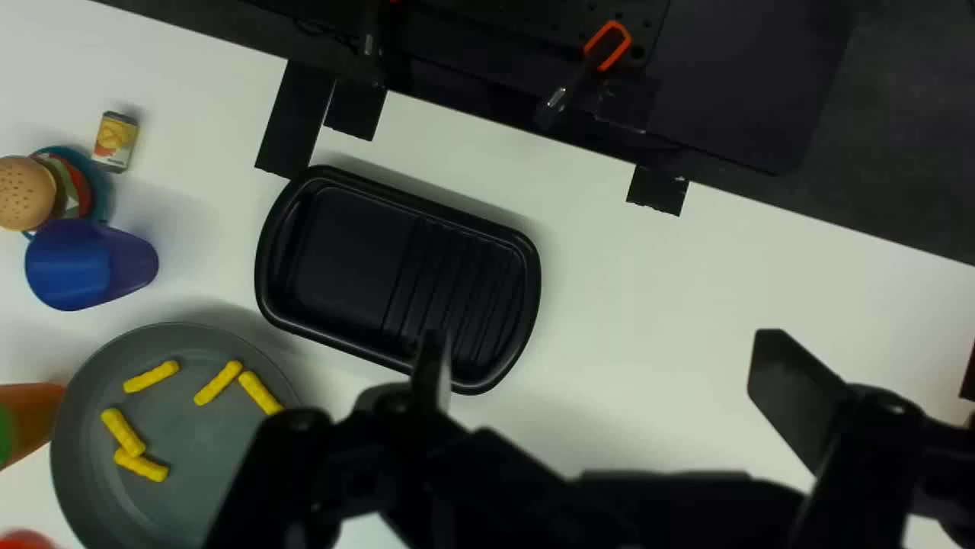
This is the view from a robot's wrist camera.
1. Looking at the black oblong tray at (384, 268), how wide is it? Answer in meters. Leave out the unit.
0.154
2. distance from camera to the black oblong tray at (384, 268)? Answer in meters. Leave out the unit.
0.529
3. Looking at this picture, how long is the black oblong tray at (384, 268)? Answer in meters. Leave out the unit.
0.260
